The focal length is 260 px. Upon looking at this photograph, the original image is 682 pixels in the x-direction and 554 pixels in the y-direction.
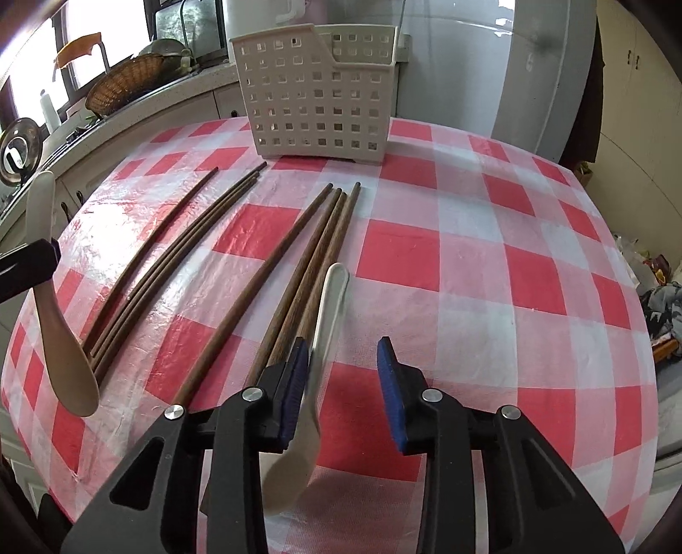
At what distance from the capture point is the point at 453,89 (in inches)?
15.77

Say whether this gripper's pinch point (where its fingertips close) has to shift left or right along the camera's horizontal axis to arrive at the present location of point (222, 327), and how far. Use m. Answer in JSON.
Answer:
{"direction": "left", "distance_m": 0.075}

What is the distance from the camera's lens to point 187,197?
23.1 centimetres

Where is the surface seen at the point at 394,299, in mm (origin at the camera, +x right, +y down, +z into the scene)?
(33, 11, 163)

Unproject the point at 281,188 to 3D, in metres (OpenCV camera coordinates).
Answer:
(-0.058, -0.088, 0.232)

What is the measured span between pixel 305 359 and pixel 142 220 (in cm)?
25.2

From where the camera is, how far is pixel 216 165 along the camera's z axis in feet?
0.889

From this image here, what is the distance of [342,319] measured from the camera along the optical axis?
15.5cm

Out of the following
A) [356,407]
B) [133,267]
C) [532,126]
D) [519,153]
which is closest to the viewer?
[356,407]

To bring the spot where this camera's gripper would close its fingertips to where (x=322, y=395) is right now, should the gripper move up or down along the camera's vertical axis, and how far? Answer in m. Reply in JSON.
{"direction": "down", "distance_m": 0.023}

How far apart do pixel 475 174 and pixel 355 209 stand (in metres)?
0.154

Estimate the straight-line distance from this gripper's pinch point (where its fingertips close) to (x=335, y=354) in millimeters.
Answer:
15

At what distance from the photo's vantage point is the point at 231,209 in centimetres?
21.7

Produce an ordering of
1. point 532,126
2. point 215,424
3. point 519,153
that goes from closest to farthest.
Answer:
point 215,424 < point 519,153 < point 532,126

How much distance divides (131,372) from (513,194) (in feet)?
1.255

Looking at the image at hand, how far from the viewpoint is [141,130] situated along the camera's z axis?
1.213 ft

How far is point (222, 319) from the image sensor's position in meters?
0.155

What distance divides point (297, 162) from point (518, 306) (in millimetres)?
248

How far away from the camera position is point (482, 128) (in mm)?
388

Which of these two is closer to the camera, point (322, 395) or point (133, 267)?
point (322, 395)

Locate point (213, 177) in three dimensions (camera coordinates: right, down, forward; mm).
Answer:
(-146, -117, 255)

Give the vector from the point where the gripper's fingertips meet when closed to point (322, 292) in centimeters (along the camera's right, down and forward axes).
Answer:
(-1.4, -3.0, 3.3)

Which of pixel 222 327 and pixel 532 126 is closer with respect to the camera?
pixel 222 327

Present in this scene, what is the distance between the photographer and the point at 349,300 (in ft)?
0.534

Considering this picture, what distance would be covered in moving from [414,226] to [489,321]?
9.3 cm

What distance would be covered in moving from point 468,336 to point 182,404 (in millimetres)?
176
